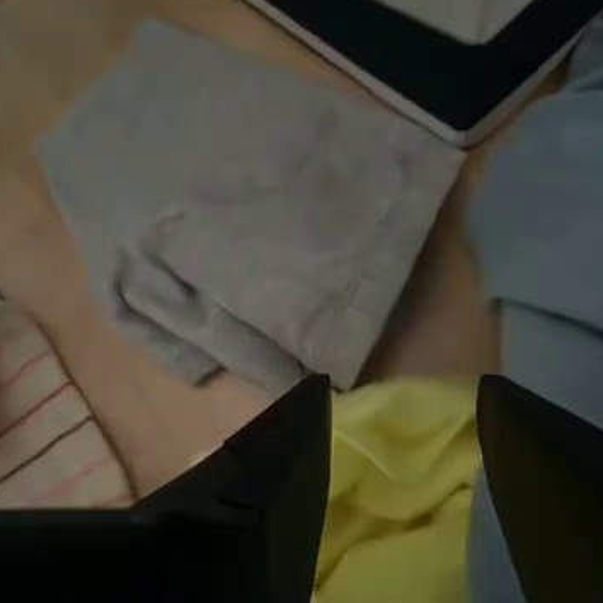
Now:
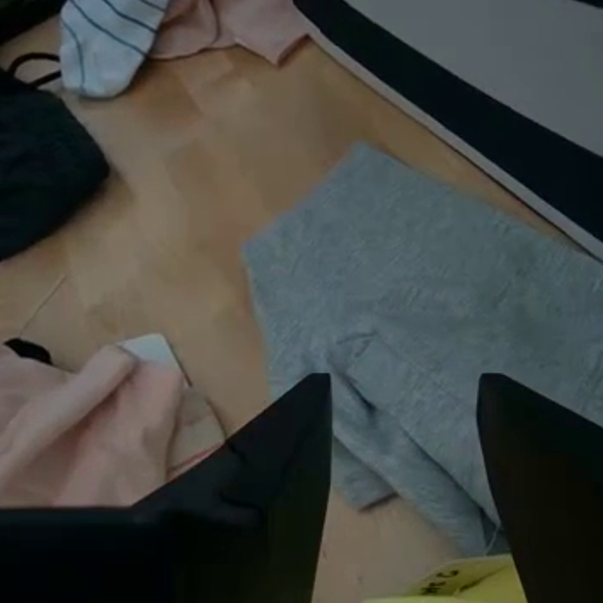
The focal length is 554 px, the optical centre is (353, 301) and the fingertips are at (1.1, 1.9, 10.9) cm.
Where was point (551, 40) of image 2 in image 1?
out of view
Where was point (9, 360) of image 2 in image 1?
out of view
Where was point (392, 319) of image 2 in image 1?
[200, 198]
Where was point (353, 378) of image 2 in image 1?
[166, 261]
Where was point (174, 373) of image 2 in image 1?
out of view
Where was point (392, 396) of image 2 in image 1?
[205, 271]
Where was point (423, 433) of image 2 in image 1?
[236, 302]
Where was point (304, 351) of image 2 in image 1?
[115, 244]
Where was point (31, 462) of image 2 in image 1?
out of view
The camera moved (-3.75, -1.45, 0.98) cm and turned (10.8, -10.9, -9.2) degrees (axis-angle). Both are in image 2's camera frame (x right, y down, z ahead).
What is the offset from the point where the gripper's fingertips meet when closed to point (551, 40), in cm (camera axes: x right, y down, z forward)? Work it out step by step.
In image 1: out of view, so can't triangulate
Depth ~ 18.9 cm
Right of the camera = (x - centre x) * depth / focal length = (551 - 353) * 18.9 / 554 = 6.8 cm
Down from the camera = (y - centre y) * depth / focal length = (40 - 301) * 18.9 / 554 = -8.9 cm
From the fingertips = (right, down, depth) - fingertips = (6.8, -8.9, 18.9) - (1.1, 1.9, 10.9) = (5.7, -10.8, 8.0) cm
If I closed now, would that point be between the fingertips? no
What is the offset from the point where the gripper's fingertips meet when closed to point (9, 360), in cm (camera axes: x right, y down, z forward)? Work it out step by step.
In image 1: out of view, so can't triangulate
Depth ~ 28.0 cm
Right of the camera ~ -17.6 cm
Down from the camera ~ 3.0 cm
From the fingertips = (right, down, depth) - fingertips = (-17.6, 3.0, 28.0) - (1.1, 1.9, 10.9) = (-18.7, 1.1, 17.1) cm
If I closed now, would that point be between the fingertips? no
